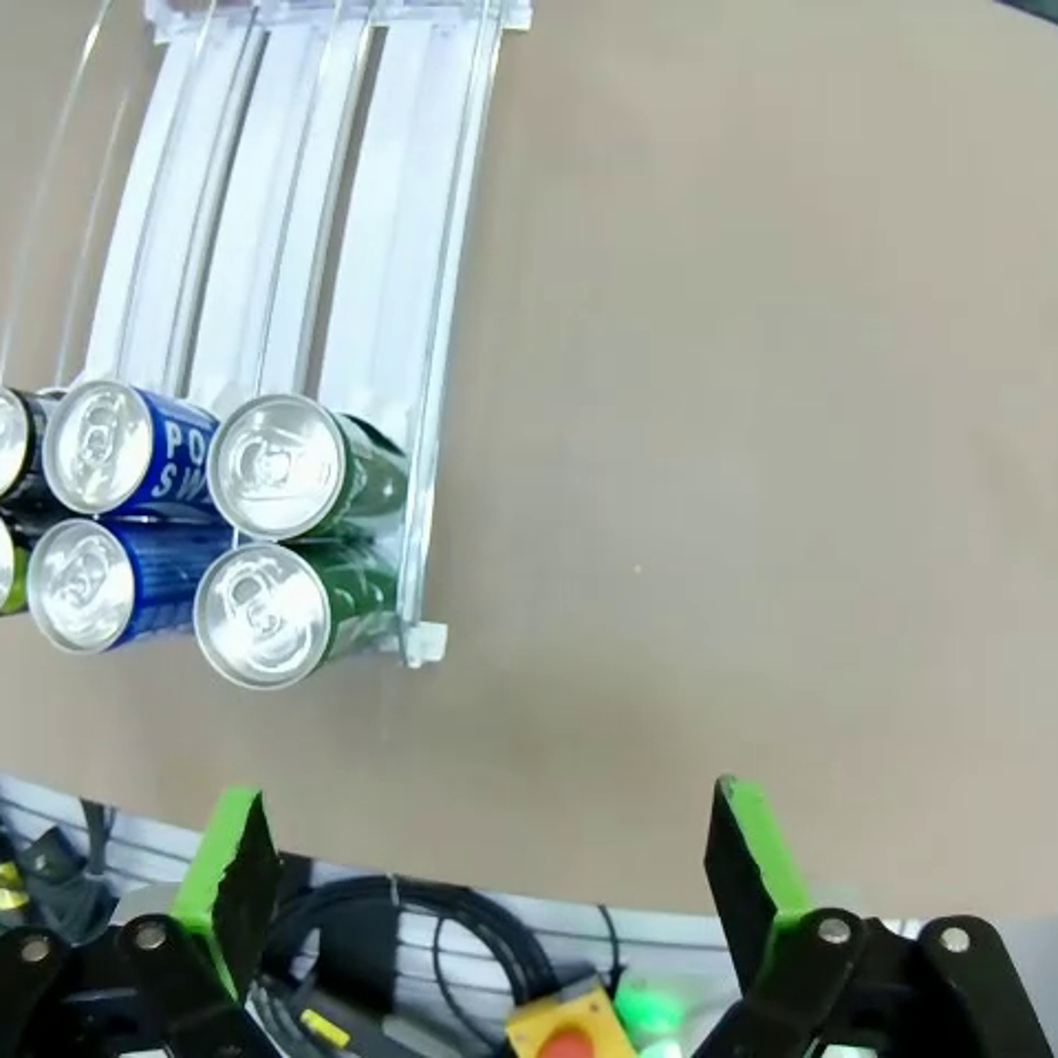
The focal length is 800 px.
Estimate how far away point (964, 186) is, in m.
0.387
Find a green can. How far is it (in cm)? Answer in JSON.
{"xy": [300, 472], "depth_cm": 27.0}
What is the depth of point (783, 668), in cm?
39.8
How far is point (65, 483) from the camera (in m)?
0.274
